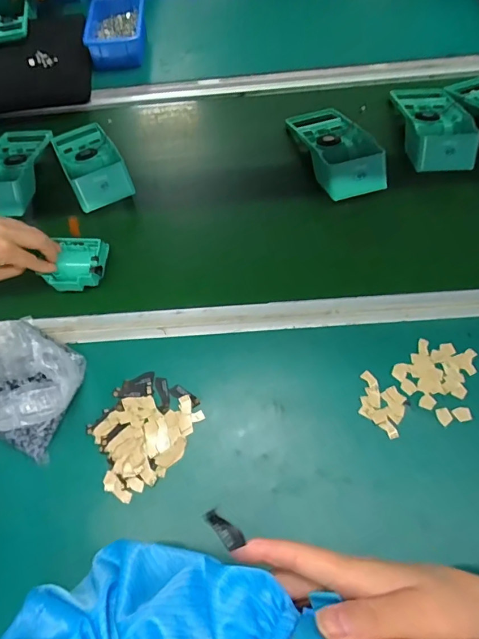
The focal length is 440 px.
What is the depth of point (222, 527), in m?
0.30
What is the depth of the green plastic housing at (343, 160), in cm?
61.0
